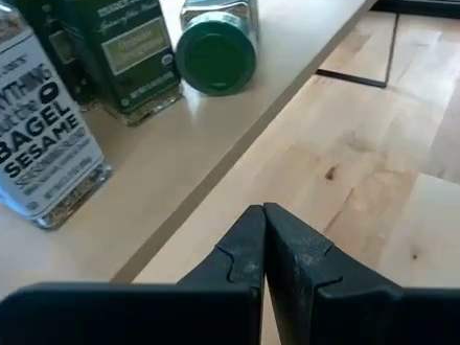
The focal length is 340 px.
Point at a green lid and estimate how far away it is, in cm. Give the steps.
Location: (215, 46)
Edge pixels: (215, 12), (215, 94)
Size in pixels = 94 − 12 = 82 px
Physical size ≈ 4.3 cm
Distance from the camera = focal length × physical size ÷ size in pixels = 340 × 4.3 ÷ 82 = 17.8 cm
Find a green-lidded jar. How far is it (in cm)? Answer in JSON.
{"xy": [108, 5], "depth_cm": 14.5}
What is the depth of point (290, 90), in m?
0.199
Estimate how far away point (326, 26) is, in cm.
23.9
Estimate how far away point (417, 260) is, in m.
0.259
